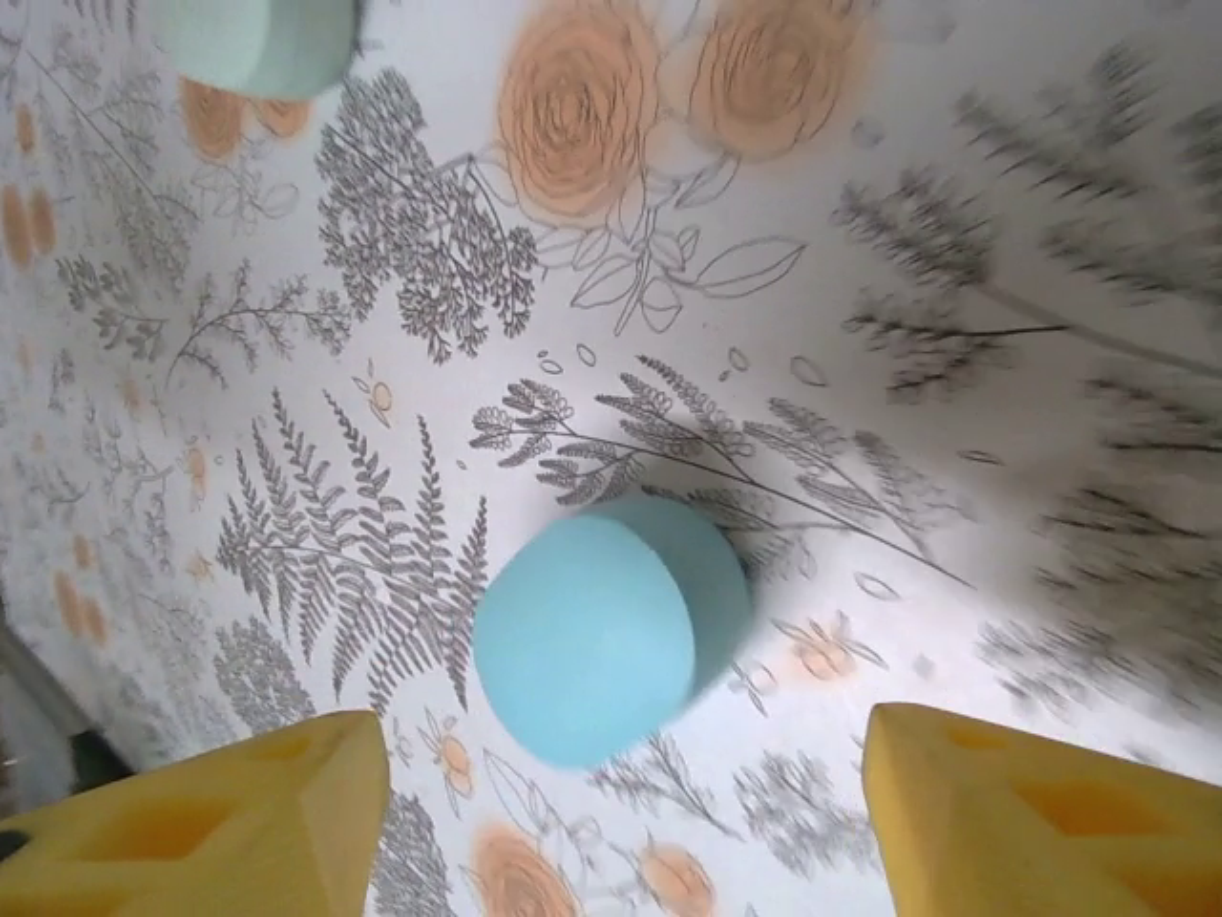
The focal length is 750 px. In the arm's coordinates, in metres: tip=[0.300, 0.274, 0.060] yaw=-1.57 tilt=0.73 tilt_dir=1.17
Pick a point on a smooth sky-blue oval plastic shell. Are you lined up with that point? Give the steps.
Smooth sky-blue oval plastic shell: at (608, 631)
Where the gripper would land if lowered vertically: (803, 618)
Gap right in the picture ~ -0.022 m
Gap up in the picture ~ 0.001 m
Picture right, in the arm's axes = (cos(yaw), sin(yaw)) = (cos(-1.57), sin(-1.57)) = (0.001, -1.000)
Picture up, in the arm's axes = (-sin(yaw), cos(yaw)) = (1.000, 0.001)
Move = gap right * picture right + gap up * picture up = -0.022 * (0.001, -1.000) + 0.001 * (1.000, 0.001) = (0.001, 0.022) m
Target = tip + move = (0.300, 0.274) + (0.001, 0.022) = (0.301, 0.296) m
Distance to move = sqrt(0.001**2 + 0.022**2) = 0.022 m
Lined up (within 0.02 m)? 0.022 >= 0.02, so no
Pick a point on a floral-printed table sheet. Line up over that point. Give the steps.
Floral-printed table sheet: at (1070, 287)
Where the gripper would land if lowered vertically: (803, 618)
Gap right in the picture ~ 0.037 m
Gap up in the picture ~ 0.056 m
Picture right, in the arm's axes = (cos(yaw), sin(yaw)) = (cos(-1.57), sin(-1.57)) = (0.001, -1.000)
Picture up, in the arm's axes = (-sin(yaw), cos(yaw)) = (1.000, 0.001)
Move = gap right * picture right + gap up * picture up = 0.037 * (0.001, -1.000) + 0.056 * (1.000, 0.001) = (0.056, -0.037) m
Target = tip + move = (0.300, 0.274) + (0.056, -0.037) = (0.356, 0.237) m
Distance to move = sqrt(0.056**2 + (-0.037)**2) = 0.067 m
Lined up before the move (within 0.02 m)? 0.067 >= 0.02, so no
